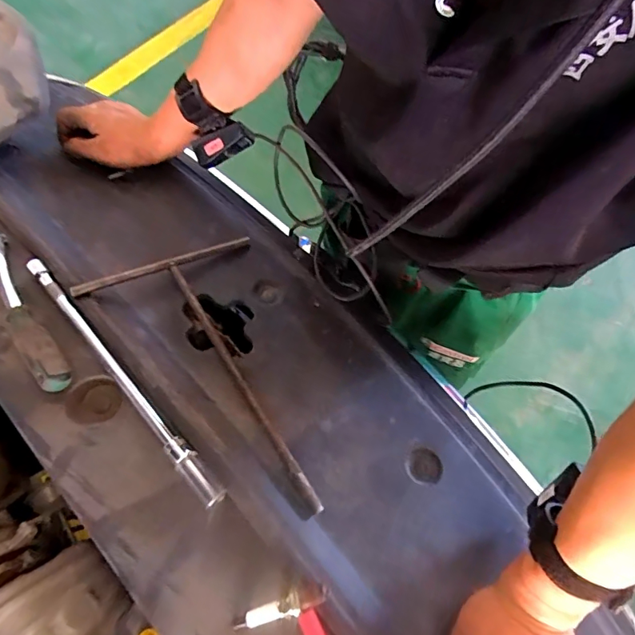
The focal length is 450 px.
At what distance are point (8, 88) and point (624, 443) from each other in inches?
27.07

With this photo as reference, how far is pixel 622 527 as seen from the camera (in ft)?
0.891

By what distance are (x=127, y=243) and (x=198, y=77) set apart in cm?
20.2

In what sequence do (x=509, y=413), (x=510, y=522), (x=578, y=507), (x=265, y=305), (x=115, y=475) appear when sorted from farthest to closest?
1. (x=509, y=413)
2. (x=265, y=305)
3. (x=510, y=522)
4. (x=115, y=475)
5. (x=578, y=507)

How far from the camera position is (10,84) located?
0.525m

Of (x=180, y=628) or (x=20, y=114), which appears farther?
(x=20, y=114)

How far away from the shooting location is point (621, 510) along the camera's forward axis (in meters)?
0.267

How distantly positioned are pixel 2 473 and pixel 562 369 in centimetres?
138.9

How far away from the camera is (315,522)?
1.290 ft

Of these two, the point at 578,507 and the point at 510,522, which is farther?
the point at 510,522

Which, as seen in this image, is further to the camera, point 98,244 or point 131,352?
point 98,244

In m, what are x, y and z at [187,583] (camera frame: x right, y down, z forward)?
(-0.099, 0.203, 0.346)

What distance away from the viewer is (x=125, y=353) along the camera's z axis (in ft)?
1.392

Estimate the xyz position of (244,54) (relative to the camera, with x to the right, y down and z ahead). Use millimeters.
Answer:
(-76, -272, 470)

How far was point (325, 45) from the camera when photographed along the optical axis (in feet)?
1.914

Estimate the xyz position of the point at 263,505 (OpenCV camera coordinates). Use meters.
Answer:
(-0.046, 0.159, 0.383)

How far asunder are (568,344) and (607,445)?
1.233 metres

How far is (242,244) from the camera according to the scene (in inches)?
21.22

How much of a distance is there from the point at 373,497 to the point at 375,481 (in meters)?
0.015

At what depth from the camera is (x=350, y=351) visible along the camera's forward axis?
0.493 metres

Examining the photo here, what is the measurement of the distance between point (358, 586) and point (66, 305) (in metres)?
0.365

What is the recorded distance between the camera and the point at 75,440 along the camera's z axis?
0.381m

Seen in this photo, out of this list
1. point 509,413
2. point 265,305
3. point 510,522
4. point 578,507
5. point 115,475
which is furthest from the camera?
point 509,413
